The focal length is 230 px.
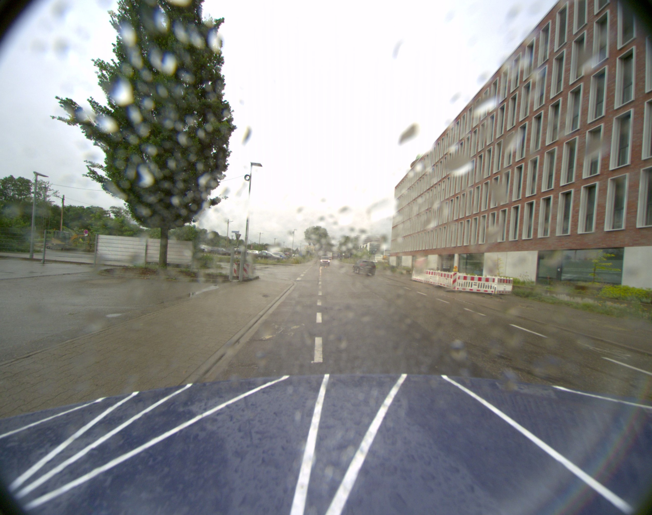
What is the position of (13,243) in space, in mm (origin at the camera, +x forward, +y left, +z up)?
(17376, 23815, 1240)

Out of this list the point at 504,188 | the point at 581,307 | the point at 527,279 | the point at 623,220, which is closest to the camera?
the point at 581,307

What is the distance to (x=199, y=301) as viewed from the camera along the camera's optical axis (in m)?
6.87

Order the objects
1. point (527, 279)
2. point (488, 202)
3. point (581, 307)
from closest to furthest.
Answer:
point (581, 307), point (527, 279), point (488, 202)

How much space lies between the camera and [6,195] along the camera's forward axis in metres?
77.1

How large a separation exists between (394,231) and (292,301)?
175 ft

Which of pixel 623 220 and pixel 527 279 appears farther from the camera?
pixel 527 279

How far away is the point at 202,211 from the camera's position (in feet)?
35.4

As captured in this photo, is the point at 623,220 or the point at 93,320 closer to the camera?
the point at 93,320

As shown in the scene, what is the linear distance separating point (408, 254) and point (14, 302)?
46744mm

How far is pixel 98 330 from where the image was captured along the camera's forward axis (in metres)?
4.11

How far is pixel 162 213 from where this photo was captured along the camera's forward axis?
10.3 m

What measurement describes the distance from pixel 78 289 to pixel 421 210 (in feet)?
139

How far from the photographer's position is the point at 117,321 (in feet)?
15.3

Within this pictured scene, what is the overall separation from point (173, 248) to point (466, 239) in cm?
2794

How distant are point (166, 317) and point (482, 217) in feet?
89.8

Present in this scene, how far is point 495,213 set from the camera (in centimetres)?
2200

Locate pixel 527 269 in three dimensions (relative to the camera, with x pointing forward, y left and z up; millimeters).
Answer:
(17634, -15411, -699)

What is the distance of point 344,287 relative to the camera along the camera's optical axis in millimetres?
12028

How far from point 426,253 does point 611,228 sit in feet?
81.6

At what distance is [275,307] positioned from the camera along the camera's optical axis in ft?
24.6

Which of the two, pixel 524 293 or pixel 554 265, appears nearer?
pixel 524 293

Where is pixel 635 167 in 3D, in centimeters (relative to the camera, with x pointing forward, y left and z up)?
(1164, -1566, 471)
